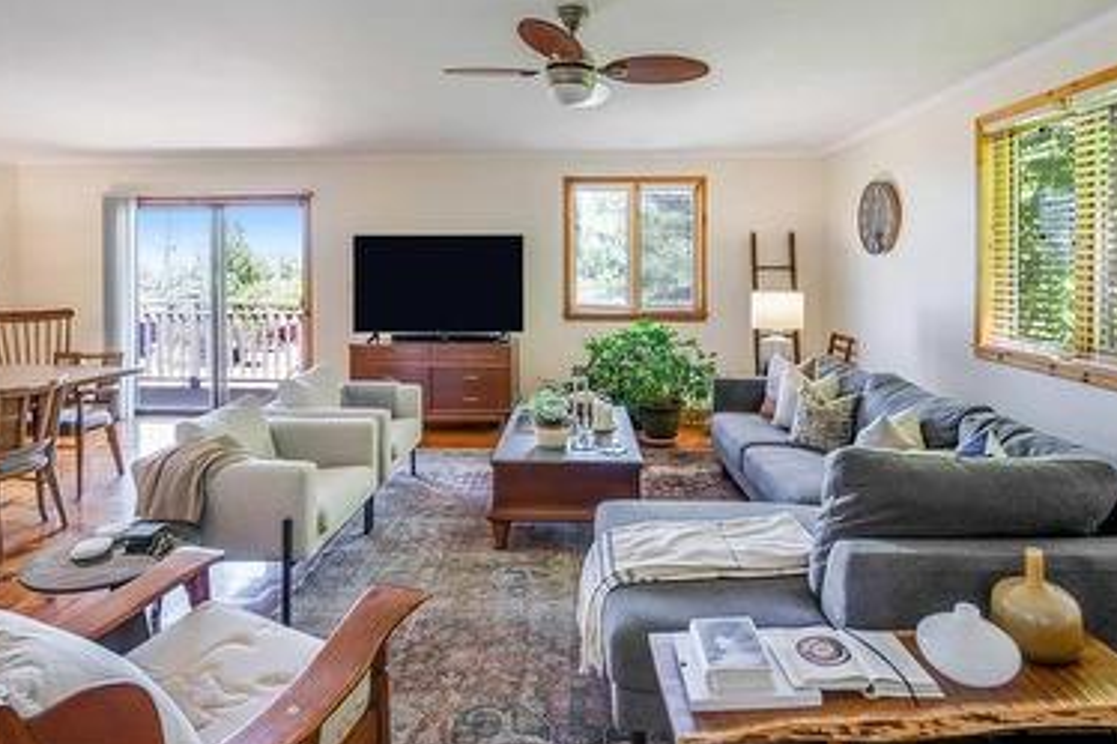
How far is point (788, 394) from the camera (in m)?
4.18
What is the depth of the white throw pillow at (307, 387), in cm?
388.0
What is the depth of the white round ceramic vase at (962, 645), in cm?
148.5
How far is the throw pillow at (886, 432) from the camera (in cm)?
288.8
